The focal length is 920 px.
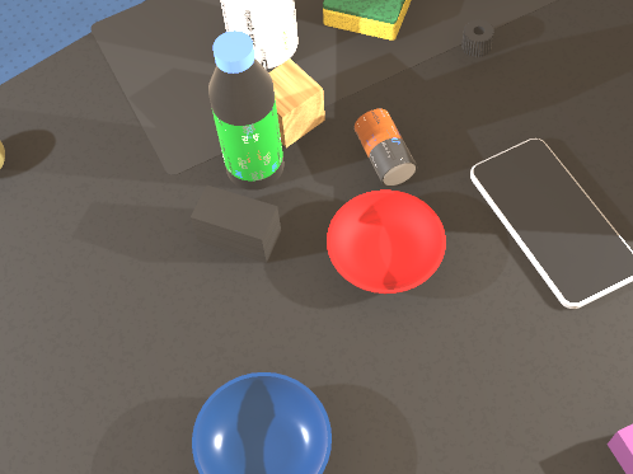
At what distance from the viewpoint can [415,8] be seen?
89.9 centimetres

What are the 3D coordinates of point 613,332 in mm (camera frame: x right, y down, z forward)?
(229, 74, 726)

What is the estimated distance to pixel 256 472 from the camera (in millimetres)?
680

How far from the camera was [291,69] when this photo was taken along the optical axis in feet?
2.661

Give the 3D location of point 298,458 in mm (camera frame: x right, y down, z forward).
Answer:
(-14, 164, 684)

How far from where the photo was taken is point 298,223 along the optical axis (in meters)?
0.788

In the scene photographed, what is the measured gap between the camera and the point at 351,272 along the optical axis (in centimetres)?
75.1

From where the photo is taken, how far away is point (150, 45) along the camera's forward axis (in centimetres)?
89.3

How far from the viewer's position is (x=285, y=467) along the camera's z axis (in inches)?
26.80

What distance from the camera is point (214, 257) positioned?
30.51 inches

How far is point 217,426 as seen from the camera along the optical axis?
69.0 cm

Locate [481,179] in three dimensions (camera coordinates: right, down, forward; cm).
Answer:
(13.9, -4.8, 79.1)
